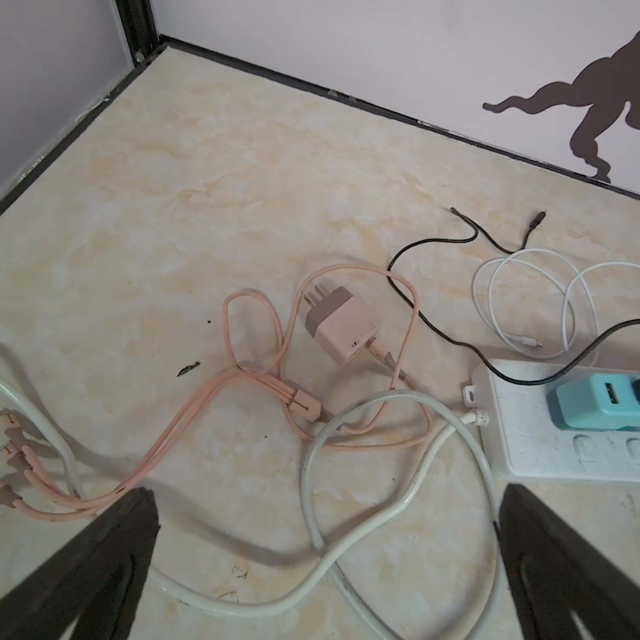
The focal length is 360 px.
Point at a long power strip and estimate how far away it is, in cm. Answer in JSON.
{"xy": [532, 449], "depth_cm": 24.6}
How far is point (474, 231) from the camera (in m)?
0.379
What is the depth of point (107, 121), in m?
0.380
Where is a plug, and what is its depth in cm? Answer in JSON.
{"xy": [340, 323], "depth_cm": 27.8}
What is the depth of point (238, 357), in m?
0.280
